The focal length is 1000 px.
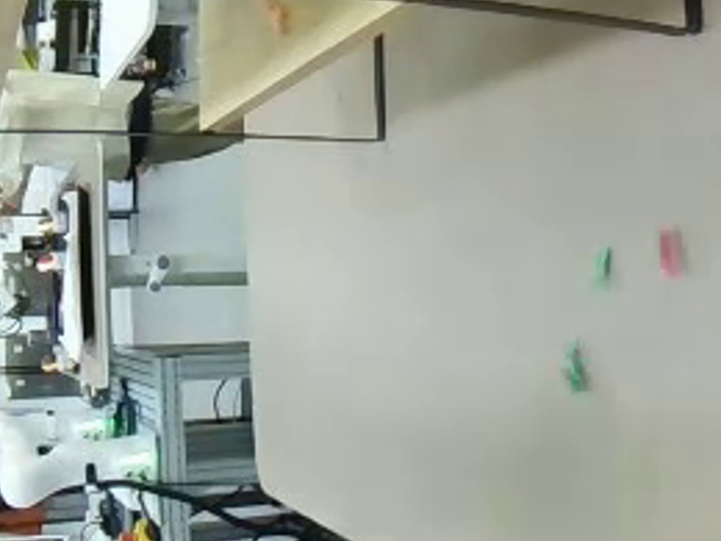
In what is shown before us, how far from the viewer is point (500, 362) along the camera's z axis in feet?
2.257

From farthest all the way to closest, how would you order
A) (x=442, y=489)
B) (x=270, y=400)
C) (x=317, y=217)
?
(x=270, y=400), (x=317, y=217), (x=442, y=489)

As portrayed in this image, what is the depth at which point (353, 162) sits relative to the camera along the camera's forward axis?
91.7 centimetres

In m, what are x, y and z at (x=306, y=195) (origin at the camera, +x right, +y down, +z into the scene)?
(-0.056, -0.077, 1.030)

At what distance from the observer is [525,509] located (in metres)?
0.659

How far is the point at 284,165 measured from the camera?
1086mm

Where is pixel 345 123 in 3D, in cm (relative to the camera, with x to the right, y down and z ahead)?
(-1.5, -13.8, 93.1)

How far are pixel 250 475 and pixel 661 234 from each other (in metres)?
1.979

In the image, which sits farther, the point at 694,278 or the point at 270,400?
the point at 270,400

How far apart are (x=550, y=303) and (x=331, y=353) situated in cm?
38.6

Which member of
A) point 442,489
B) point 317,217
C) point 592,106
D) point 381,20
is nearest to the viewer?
point 381,20

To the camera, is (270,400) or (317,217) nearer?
(317,217)

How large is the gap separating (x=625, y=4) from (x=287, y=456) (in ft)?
2.352

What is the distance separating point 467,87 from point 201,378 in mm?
1842

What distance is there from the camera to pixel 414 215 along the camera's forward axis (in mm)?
802

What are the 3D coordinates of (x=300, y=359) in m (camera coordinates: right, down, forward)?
(-0.064, 0.094, 1.056)

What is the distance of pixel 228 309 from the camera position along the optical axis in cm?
406.9

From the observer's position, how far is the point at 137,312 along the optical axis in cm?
395.3

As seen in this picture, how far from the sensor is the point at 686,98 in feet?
1.644

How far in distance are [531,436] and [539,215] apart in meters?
0.148

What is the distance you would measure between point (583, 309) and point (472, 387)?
151 millimetres

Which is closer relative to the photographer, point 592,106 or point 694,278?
point 694,278

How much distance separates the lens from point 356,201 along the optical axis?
2.987 feet
